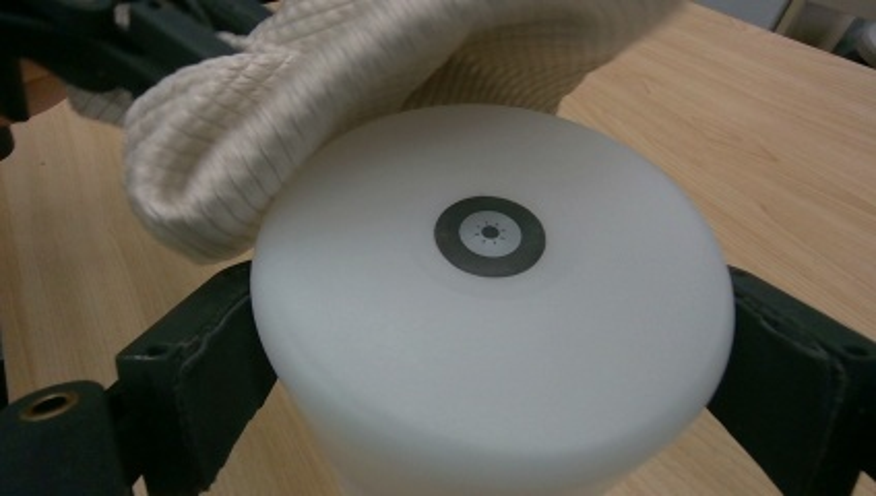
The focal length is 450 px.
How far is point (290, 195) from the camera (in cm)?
8.6
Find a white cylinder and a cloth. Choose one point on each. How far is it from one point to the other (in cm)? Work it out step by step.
White cylinder: at (501, 366), depth ~ 5.8 cm
Cloth: at (348, 60), depth ~ 8.9 cm
Offset across the image ~ 5.8 cm
Depth offset = 8.9 - 5.8 = 3.1 cm
Straight-line distance = sqrt(offset across the image**2 + depth offset**2) = sqrt(5.8**2 + 3.1**2) = 6.6 cm
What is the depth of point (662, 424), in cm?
5.6
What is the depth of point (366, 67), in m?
0.09
